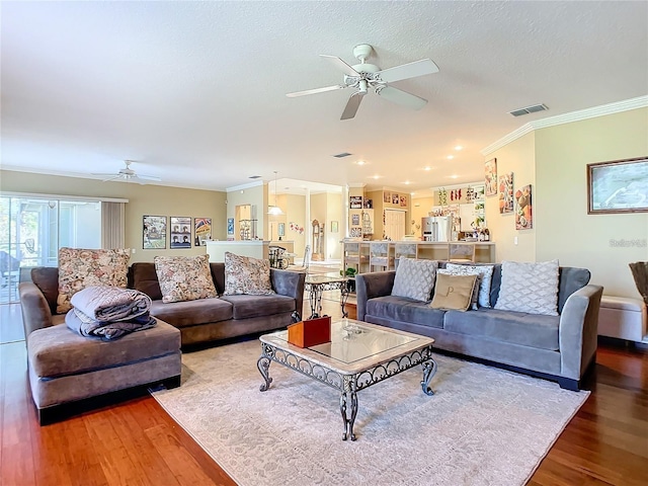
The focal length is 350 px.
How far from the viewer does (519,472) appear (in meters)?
1.79

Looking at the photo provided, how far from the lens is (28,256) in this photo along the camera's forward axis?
7.34m

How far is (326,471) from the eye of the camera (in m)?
1.79

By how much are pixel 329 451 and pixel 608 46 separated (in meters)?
3.55

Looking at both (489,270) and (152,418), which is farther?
(489,270)

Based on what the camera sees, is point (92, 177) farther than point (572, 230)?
Yes

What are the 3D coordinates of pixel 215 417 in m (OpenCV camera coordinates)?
(-0.72, 1.15, 2.32)

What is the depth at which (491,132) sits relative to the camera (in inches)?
194

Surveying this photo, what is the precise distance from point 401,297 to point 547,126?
2.89 metres

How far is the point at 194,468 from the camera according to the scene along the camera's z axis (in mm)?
1827

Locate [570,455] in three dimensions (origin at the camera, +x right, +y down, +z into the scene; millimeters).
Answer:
(1360, 1170, 1935)

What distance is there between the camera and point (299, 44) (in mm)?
2693

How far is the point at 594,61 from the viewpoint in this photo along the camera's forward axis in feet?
9.74

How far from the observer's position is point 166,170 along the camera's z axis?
25.1 feet

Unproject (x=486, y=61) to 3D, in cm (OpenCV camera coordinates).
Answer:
(137, -153, 296)

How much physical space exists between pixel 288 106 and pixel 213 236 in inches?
286

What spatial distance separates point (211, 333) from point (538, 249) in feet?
13.8

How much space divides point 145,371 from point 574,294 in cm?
339

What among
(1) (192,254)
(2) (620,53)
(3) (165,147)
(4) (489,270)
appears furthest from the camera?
(1) (192,254)

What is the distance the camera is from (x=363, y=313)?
13.9 feet

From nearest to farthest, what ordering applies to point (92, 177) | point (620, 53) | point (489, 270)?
point (620, 53)
point (489, 270)
point (92, 177)

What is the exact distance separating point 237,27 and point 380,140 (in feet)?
10.5

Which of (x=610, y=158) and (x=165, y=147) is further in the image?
(x=165, y=147)
